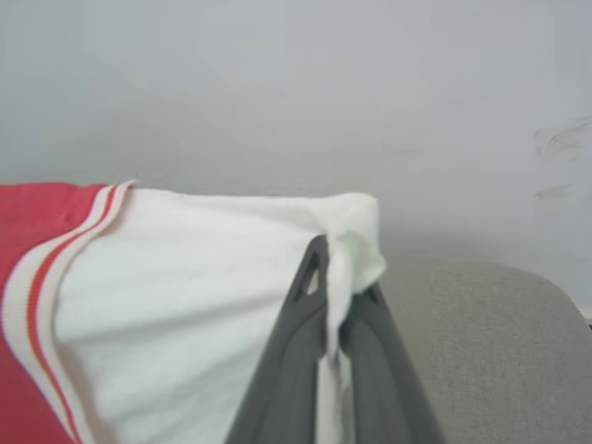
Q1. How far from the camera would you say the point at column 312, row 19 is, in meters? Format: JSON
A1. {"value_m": 0.403}

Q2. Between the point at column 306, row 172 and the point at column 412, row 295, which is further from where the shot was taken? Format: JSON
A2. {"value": "point at column 306, row 172"}

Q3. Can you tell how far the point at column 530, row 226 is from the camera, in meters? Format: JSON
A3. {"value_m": 0.544}

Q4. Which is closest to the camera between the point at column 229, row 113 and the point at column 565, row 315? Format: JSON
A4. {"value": "point at column 565, row 315"}

